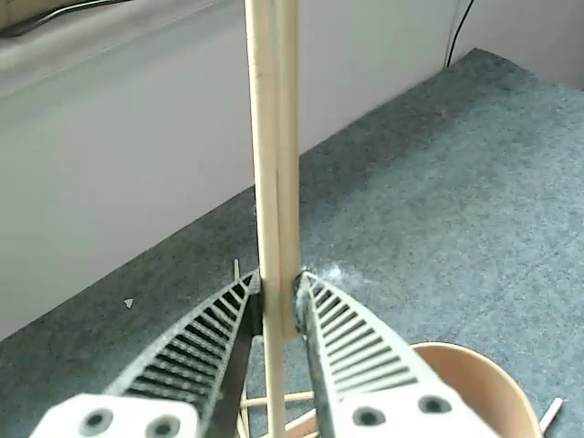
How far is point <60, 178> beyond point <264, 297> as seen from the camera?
288 mm
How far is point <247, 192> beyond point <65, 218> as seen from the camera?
99 mm
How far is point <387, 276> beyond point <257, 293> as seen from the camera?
318 mm
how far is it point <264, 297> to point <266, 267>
10 mm
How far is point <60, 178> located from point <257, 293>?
373 mm
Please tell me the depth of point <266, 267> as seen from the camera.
129 mm
